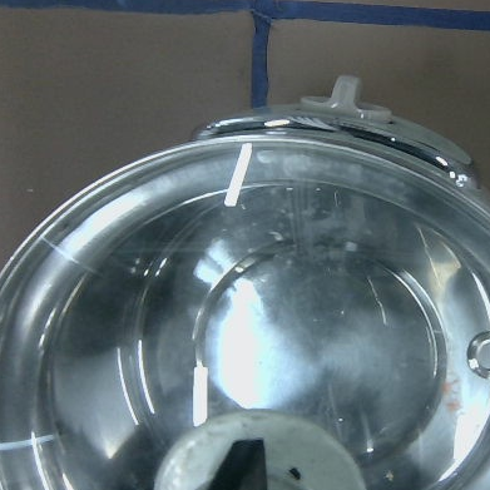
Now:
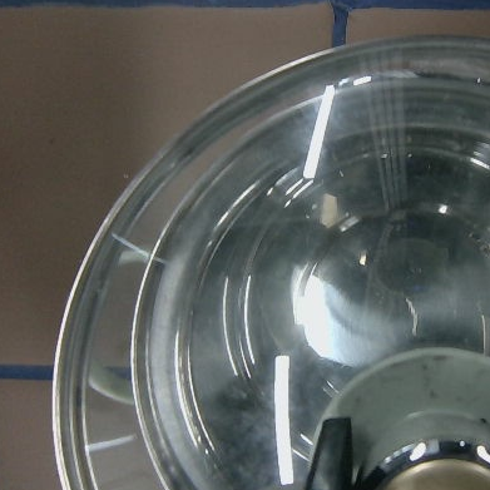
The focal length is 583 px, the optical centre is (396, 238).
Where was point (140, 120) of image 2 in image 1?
[45, 131]
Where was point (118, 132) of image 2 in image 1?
[22, 142]
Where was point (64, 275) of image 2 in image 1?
out of view
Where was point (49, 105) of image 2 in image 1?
out of view
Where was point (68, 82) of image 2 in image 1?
out of view
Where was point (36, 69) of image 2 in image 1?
out of view
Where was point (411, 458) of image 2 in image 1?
out of view
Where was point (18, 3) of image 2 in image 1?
out of view
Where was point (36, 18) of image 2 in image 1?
out of view
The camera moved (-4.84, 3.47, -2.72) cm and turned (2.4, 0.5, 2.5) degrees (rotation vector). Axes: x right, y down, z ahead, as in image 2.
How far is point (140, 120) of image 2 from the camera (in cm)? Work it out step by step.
In image 1: (45, 131)
Lens distortion: small
Without the rotation = (45, 131) rotated by (-2.4, -0.5, -2.5) degrees = (36, 171)
Shift in x = 36 - 140 = -104 px
Pixels from centre = 36 - 396 = -360 px
Depth = (focal length × move right - pixels from centre × move ahead) / shift = (583 × (-4.84) - (-360) × (-2.72)) / (-104) = (-2821.72 - 979.2) / (-104) = -3800.92 / (-104) = 36.5 cm
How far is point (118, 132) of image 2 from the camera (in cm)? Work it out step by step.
In image 1: (22, 142)
Lens distortion: small
Without the rotation = (22, 142) rotated by (-2.4, -0.5, -2.5) degrees = (14, 183)
Shift in x = 14 - 118 = -104 px
Pixels from centre = 14 - 396 = -382 px
Depth = (focal length × move right - pixels from centre × move ahead) / shift = (583 × (-4.84) - (-382) × (-2.72)) / (-104) = (-2821.72 - 1039.04) / (-104) = -3860.76 / (-104) = 37.1 cm
